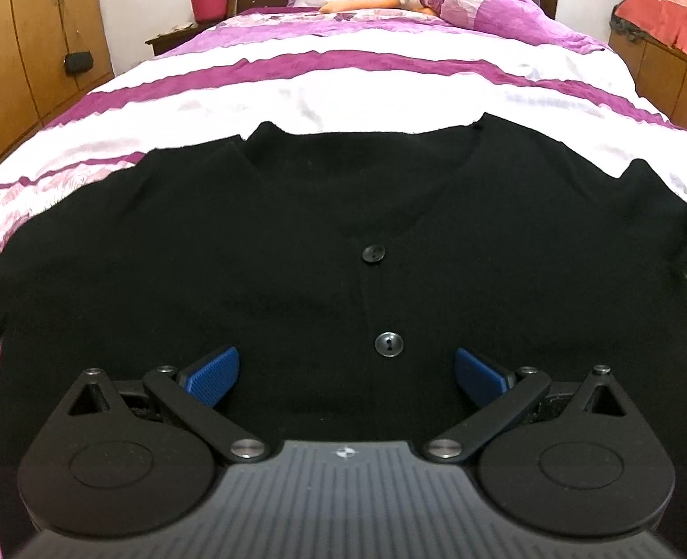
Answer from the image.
Measured in 3D, the distance from the surface at (295,233) to the bedspread at (347,86) is 224 mm.
In the depth comparison of the surface at (367,138) and the black cardigan at (214,258), the closer one is the black cardigan at (214,258).
The bedspread at (347,86) has a depth from the camera of 314 mm.
